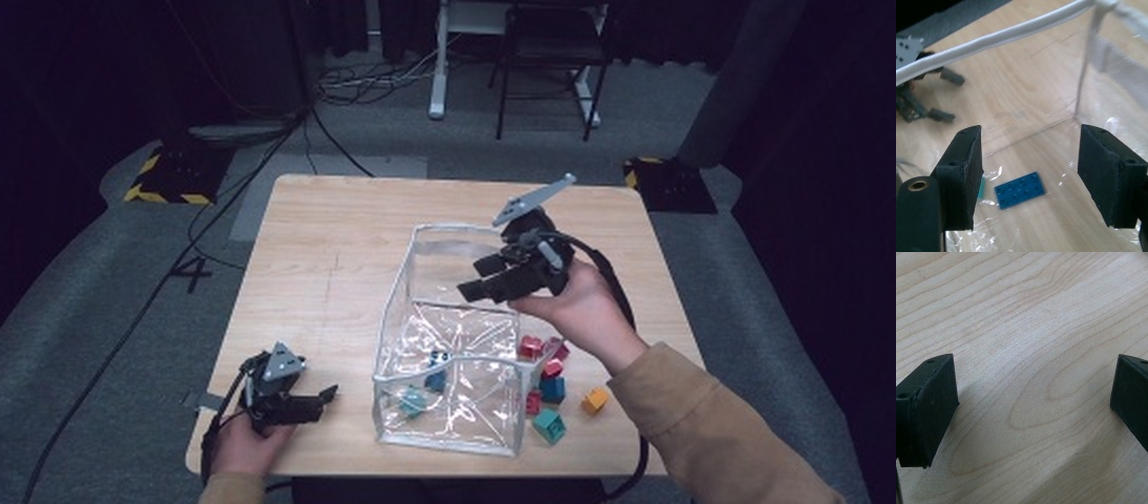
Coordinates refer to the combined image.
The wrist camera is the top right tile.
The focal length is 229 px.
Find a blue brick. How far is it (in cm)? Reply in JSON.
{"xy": [1020, 189], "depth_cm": 30.6}
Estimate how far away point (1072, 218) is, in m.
0.29
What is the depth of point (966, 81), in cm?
41.1
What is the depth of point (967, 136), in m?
0.09
